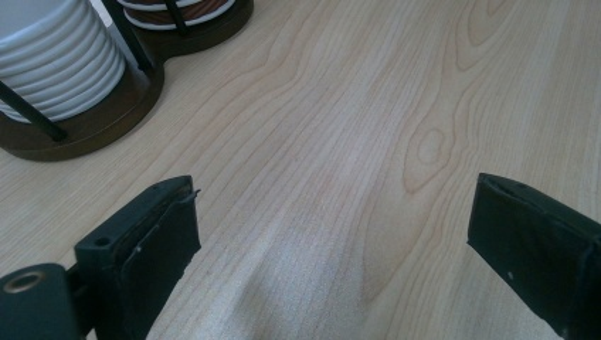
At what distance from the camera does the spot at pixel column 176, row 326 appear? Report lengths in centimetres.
12.6 centimetres.
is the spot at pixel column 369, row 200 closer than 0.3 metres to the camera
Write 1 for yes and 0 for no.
1
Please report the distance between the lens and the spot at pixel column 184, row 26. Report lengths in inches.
It's 8.1 inches away.
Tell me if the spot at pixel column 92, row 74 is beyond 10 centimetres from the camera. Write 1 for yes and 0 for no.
1
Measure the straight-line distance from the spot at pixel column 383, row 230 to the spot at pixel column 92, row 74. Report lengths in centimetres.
About 17.8 centimetres apart.
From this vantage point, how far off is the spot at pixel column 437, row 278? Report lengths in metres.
About 0.130 metres from the camera.
